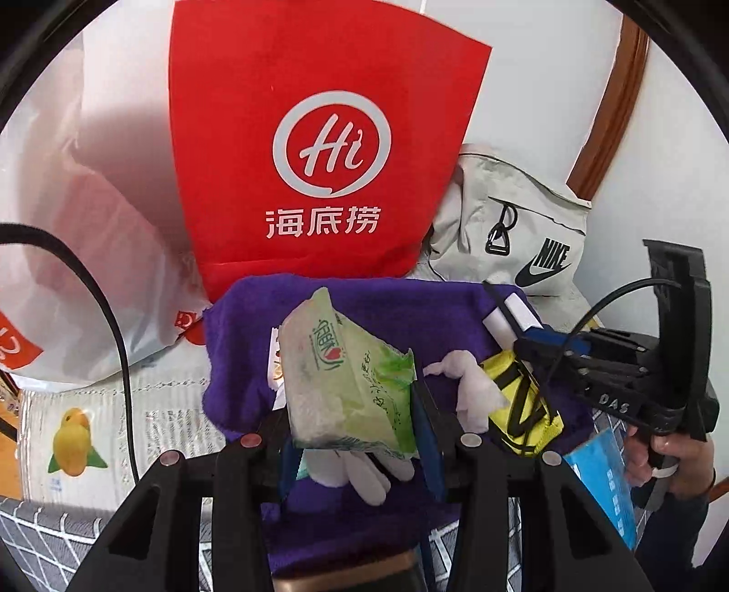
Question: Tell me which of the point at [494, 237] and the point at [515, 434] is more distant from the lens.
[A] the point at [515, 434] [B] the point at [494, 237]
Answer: [B]

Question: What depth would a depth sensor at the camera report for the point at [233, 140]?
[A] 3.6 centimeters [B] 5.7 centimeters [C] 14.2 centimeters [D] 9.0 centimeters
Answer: [C]

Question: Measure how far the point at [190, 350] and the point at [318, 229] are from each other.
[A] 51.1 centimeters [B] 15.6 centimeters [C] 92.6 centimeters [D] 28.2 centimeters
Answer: [B]

